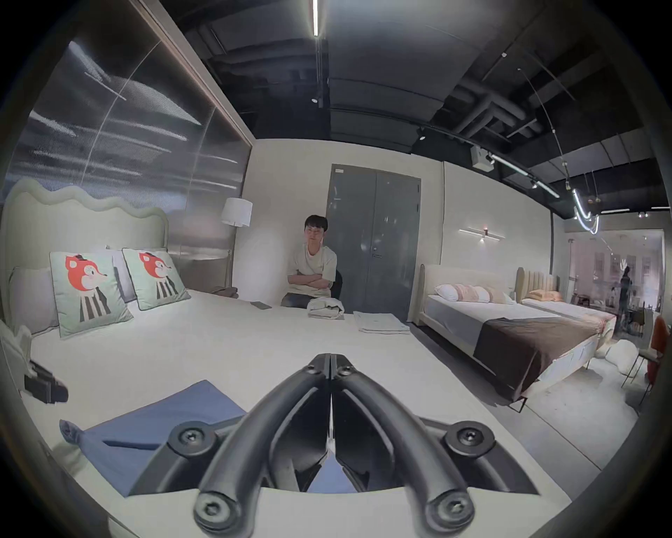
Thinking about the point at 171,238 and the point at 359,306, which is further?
the point at 359,306

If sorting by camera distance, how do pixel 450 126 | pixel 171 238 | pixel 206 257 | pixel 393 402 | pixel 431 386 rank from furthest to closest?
pixel 450 126 > pixel 206 257 > pixel 171 238 > pixel 431 386 > pixel 393 402

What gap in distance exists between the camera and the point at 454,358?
1673mm

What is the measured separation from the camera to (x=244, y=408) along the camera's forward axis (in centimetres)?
36.2

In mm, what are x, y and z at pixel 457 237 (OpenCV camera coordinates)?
(1994, -539, 2855)

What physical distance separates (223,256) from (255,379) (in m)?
2.473

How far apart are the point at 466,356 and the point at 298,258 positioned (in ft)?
6.434

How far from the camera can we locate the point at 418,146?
2787 mm

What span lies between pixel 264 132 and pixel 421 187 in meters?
2.767

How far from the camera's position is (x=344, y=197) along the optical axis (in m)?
2.809

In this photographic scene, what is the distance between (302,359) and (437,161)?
3.596 meters

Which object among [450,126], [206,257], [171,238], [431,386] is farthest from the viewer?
[450,126]

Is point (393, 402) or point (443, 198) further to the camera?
point (443, 198)

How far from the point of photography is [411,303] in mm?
2940

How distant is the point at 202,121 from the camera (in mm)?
1413

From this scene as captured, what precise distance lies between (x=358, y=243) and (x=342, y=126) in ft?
5.777

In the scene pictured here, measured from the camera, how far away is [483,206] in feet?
9.319

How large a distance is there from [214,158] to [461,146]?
408.5 centimetres

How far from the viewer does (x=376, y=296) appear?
2.918 m

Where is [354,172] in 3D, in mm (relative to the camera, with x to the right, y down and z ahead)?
(281, -1478, 2789)

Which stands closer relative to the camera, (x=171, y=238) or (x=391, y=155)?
(x=171, y=238)

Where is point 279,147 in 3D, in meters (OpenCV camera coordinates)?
(-0.911, -1.959, 2.728)

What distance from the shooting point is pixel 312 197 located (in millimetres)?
2788
